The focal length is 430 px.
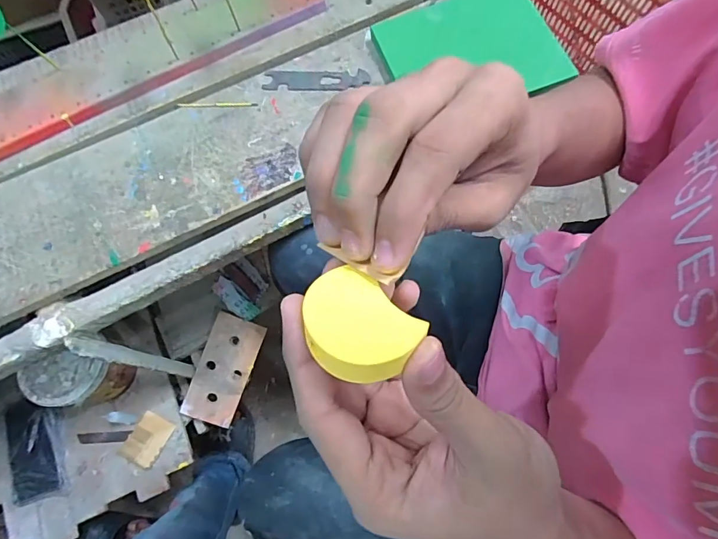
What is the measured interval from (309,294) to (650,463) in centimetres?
21.0

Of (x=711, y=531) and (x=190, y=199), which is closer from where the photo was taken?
(x=711, y=531)

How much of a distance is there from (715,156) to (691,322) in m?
0.093

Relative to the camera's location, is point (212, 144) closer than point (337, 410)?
No

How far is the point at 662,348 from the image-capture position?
0.228 meters

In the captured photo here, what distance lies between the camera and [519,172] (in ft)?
0.587

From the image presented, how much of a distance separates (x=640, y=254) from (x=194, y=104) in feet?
1.763

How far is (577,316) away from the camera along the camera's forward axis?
31.8 cm

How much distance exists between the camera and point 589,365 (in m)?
0.287

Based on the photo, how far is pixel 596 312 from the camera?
294mm

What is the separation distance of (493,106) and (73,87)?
624 mm

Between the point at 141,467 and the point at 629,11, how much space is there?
1.437m

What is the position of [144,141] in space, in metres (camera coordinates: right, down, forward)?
(-0.273, -0.162, 0.560)

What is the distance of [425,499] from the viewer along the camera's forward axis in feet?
0.500

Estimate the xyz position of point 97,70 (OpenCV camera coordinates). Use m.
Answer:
(-0.343, -0.260, 0.580)

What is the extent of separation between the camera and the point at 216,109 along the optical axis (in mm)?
561

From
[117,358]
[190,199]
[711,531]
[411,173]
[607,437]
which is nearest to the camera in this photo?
[411,173]

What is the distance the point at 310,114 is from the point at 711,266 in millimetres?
458

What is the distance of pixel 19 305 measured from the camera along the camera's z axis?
19.76 inches

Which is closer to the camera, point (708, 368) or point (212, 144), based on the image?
point (708, 368)

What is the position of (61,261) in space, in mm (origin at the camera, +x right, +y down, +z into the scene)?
(-347, -9, 514)

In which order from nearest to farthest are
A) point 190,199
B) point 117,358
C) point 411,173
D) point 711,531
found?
point 411,173 < point 711,531 < point 190,199 < point 117,358

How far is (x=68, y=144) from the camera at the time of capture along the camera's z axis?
1.840 ft
